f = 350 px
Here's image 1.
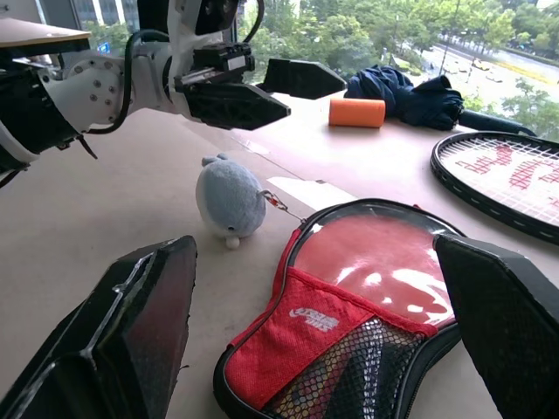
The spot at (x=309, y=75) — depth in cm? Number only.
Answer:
27.6
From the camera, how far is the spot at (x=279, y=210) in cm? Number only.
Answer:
36.3
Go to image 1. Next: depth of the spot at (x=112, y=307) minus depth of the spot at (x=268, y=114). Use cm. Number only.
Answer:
-17.1
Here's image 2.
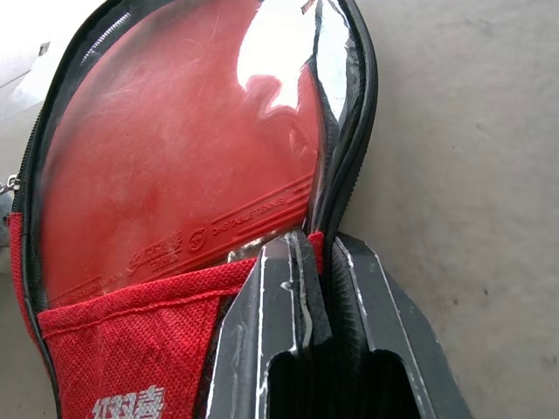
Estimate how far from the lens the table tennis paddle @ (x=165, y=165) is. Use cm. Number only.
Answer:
13.0
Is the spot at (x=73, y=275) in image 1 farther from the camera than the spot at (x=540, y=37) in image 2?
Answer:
yes
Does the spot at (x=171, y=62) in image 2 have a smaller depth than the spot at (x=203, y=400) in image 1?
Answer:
yes
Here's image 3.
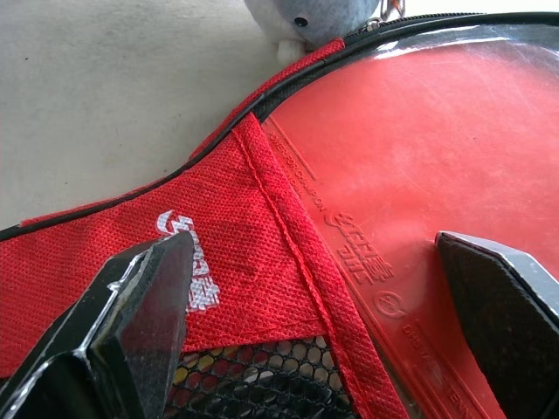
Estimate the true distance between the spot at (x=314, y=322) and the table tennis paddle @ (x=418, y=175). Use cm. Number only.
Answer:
6.1
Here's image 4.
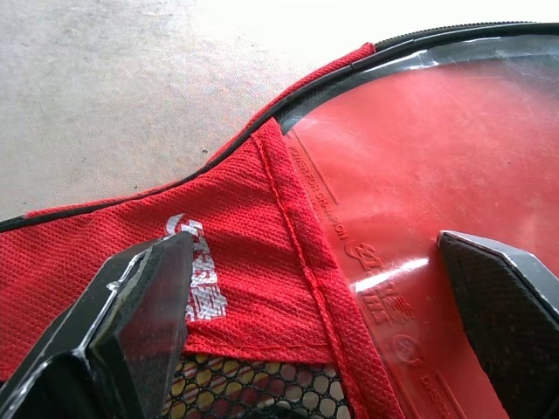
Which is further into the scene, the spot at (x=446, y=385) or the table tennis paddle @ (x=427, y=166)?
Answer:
table tennis paddle @ (x=427, y=166)
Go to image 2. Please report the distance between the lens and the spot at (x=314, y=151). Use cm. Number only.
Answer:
9.8
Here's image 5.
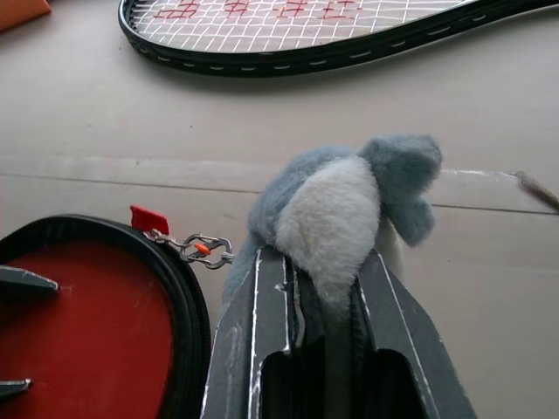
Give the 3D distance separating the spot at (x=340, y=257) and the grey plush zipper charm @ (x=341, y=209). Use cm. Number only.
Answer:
1.0
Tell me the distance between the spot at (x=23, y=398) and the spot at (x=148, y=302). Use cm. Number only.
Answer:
6.4
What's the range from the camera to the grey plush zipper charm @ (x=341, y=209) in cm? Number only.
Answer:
7.3
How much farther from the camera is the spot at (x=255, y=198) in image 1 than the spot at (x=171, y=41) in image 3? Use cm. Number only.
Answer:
15.4
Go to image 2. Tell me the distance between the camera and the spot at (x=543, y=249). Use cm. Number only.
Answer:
8.3
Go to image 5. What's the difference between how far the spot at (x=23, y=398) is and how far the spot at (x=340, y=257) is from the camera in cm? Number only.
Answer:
7.8
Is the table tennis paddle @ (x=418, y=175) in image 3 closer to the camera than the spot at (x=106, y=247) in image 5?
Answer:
yes
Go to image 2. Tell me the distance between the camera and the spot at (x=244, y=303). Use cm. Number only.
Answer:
6.6
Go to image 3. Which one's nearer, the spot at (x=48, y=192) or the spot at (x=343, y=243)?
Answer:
spot at (x=343, y=243)
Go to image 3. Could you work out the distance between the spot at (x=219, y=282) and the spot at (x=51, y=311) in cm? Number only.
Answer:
5.5
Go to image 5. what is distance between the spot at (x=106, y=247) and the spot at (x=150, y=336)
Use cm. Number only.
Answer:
5.3
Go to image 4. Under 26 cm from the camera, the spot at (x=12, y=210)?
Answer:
yes
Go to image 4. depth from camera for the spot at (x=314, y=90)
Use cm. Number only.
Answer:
12.7
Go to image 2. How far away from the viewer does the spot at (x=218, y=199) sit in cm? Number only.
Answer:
11.3
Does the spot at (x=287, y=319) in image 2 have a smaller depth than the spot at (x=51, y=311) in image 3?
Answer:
yes
